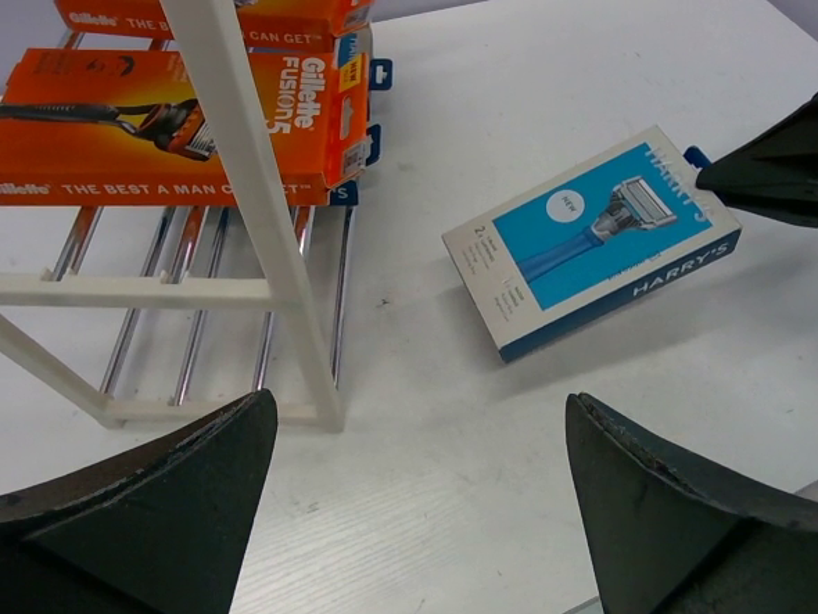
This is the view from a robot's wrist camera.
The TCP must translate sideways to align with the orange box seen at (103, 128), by 0.174 metres left.
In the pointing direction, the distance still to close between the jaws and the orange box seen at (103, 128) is 0.179 metres.
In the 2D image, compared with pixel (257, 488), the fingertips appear higher.
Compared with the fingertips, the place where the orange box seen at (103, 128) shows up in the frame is higher.
